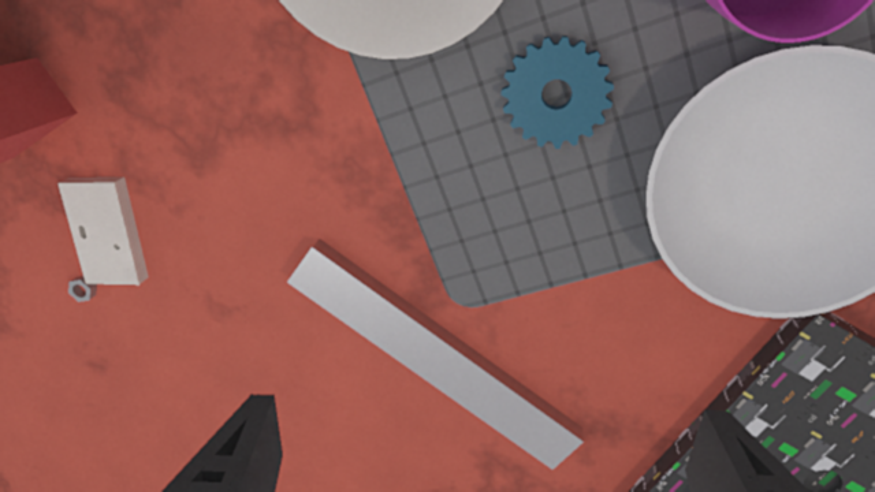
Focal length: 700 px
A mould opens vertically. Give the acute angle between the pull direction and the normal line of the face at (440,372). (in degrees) Approximately 0°
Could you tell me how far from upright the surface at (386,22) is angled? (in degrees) Approximately 76°
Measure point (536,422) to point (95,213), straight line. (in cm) Approximately 32.4 cm
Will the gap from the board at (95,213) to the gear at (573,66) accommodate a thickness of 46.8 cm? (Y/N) N
